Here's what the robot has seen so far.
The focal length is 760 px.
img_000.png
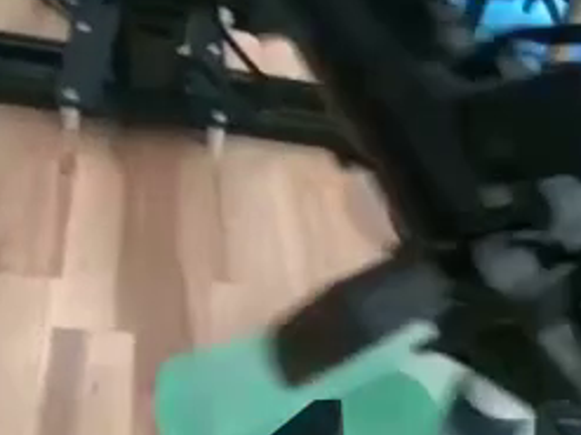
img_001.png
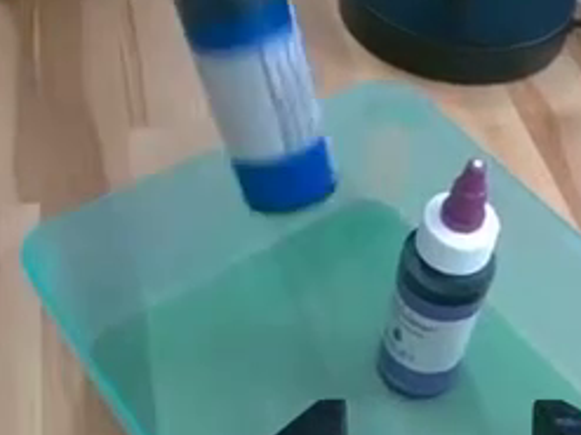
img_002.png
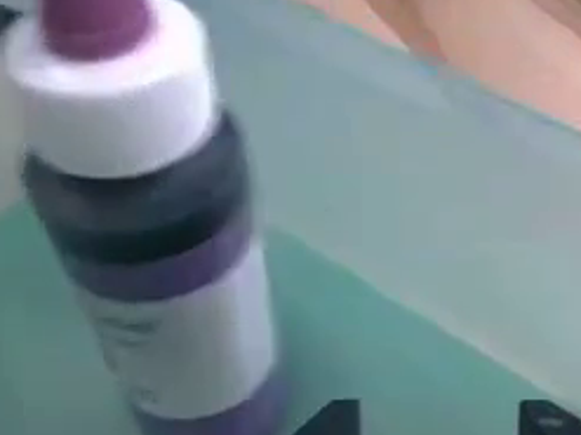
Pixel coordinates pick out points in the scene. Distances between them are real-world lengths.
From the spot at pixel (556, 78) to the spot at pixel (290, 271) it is 12.1 cm.
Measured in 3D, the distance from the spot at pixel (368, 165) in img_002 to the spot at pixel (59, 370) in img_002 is 10.5 cm.
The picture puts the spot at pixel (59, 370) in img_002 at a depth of 19.0 cm.
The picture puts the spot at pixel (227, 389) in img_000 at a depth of 37.8 cm.
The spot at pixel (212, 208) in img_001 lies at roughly 33.5 cm from the camera.
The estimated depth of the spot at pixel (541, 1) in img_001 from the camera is 47.9 cm.
